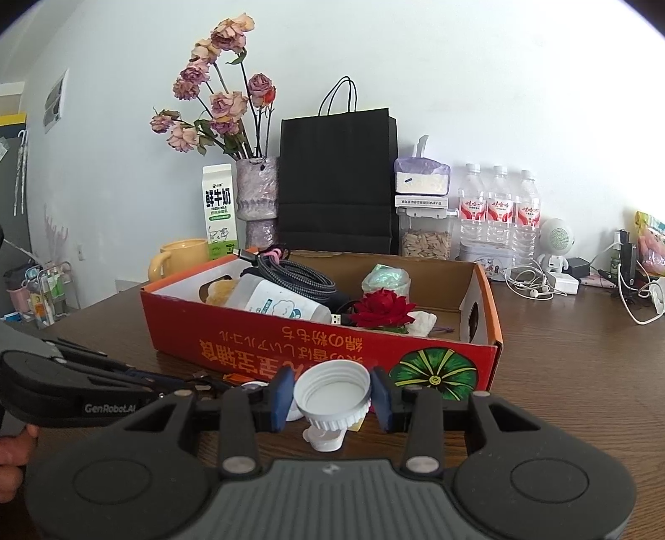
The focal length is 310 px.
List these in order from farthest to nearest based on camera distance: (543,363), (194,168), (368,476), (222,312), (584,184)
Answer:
(194,168) → (584,184) → (543,363) → (222,312) → (368,476)

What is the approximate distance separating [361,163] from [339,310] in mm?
356

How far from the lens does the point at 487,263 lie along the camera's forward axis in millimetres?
538

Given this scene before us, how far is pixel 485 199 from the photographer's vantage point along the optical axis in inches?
23.59

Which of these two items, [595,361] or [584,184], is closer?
[595,361]

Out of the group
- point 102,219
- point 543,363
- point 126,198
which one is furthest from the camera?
point 102,219

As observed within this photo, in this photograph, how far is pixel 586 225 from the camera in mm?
547

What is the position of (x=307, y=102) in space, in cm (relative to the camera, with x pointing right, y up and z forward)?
(-6.3, 43.0, 71.7)

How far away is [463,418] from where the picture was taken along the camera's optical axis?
0.269 ft

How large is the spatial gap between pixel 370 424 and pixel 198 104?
100.5cm

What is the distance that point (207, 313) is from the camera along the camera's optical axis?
0.24 metres

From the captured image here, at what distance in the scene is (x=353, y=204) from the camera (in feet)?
2.06

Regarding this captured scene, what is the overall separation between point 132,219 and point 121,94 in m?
0.57

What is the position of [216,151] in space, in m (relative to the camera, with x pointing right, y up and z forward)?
(-0.342, 0.360, 0.843)

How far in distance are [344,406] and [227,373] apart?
0.17 meters

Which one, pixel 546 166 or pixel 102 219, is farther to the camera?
pixel 102 219

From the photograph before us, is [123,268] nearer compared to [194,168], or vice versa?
[194,168]

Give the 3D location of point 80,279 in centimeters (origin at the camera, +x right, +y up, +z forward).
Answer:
(-142.5, -1.4, 134.3)

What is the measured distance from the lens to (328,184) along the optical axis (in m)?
0.64

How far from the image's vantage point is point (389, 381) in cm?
11.1

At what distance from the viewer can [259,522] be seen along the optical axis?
0.04m

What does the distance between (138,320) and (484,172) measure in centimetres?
70.8

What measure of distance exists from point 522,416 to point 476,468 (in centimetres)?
2.9
